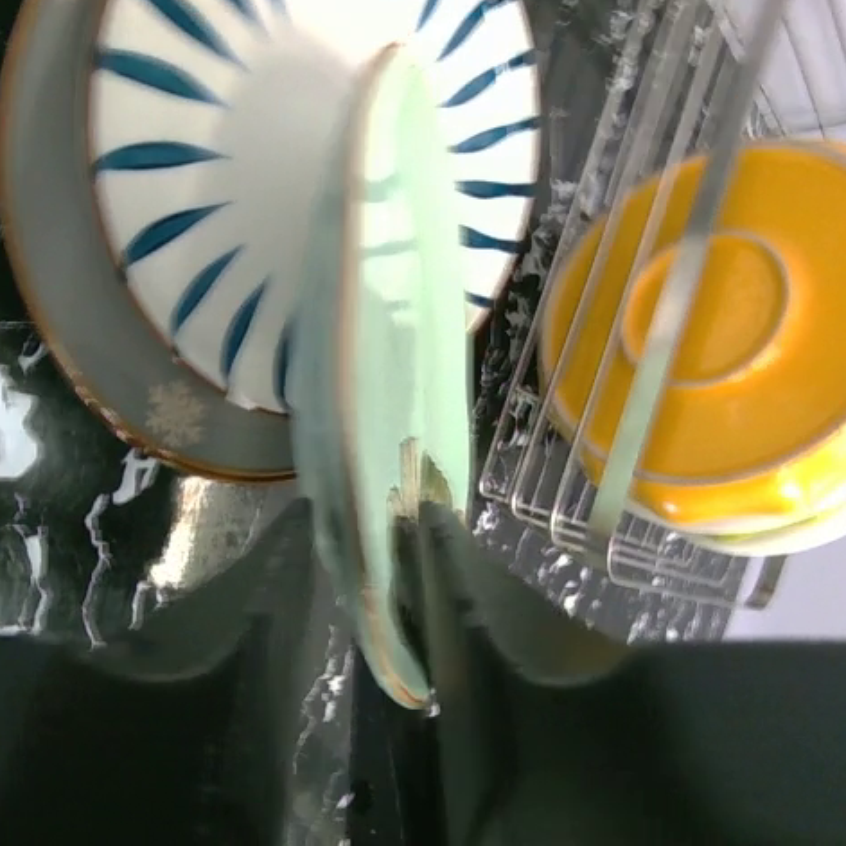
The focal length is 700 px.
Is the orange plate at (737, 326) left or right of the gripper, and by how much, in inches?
6.3 to the right
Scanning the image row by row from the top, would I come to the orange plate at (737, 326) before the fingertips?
yes
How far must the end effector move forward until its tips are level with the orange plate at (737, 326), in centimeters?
15.5
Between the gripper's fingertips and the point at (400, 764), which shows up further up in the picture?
the gripper's fingertips
